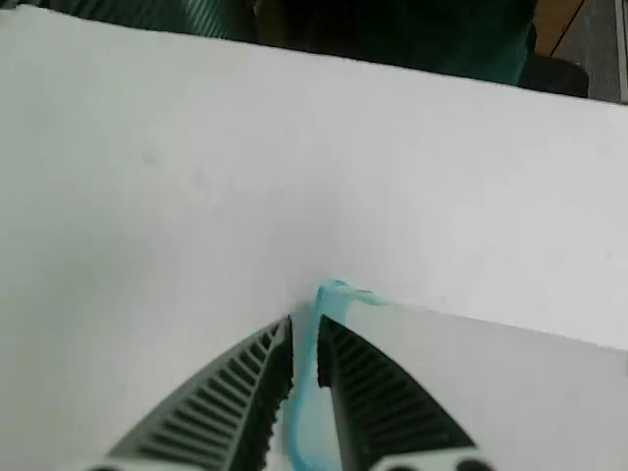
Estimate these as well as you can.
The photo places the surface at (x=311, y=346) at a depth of 32.6 cm.
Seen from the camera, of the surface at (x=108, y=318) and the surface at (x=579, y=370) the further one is the surface at (x=108, y=318).
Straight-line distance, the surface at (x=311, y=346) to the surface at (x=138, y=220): 17.8 cm.
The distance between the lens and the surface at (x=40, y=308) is 35.1 cm.
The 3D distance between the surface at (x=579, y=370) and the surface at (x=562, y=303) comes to 5.4 cm.
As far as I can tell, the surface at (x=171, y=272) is 35.3 cm from the camera.
